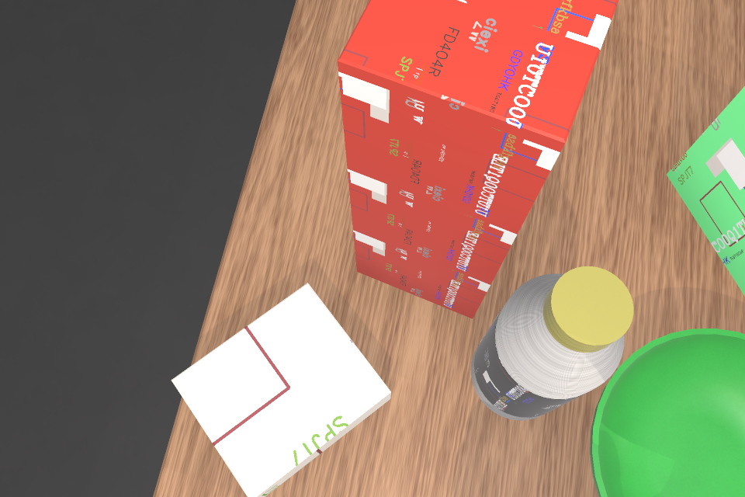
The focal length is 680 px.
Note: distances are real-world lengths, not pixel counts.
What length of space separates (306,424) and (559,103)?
0.214 meters

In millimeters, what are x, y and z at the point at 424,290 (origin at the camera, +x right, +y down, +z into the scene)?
(29, 24, 380)

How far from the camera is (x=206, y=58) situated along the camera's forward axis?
120.6 centimetres

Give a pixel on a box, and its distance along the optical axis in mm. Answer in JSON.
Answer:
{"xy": [457, 131], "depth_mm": 216}

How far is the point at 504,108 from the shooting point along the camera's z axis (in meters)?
0.201

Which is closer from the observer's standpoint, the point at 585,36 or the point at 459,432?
the point at 585,36

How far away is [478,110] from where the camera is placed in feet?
0.659

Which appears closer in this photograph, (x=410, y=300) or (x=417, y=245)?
(x=417, y=245)

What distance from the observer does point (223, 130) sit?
1156mm

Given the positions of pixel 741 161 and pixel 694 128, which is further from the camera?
pixel 694 128

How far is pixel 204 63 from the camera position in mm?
1203

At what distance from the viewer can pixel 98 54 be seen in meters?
1.211

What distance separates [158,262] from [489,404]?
2.678 feet

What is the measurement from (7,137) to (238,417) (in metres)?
1.019

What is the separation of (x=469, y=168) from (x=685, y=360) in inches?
8.19

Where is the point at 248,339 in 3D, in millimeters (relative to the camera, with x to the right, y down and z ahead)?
(-66, 48, 359)

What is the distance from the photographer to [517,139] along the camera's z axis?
0.206m

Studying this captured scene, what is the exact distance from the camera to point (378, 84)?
0.689 feet
